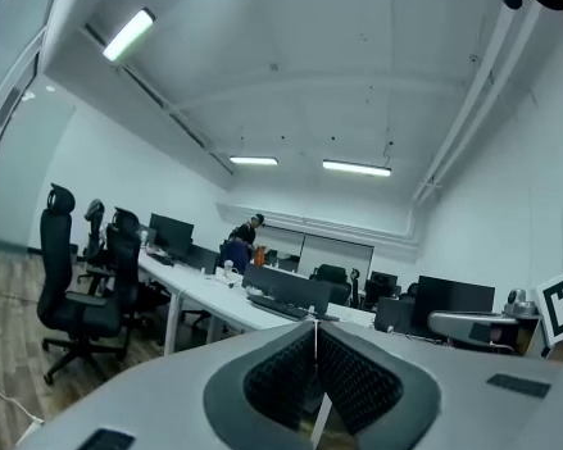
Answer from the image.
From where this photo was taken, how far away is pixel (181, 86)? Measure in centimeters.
about 315 centimeters
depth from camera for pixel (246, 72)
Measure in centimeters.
about 257 centimeters
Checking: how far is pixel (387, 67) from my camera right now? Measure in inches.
about 68 inches
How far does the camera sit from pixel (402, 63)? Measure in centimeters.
about 160 centimeters
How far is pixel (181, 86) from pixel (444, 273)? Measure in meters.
about 5.51 meters
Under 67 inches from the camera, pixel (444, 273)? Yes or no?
no
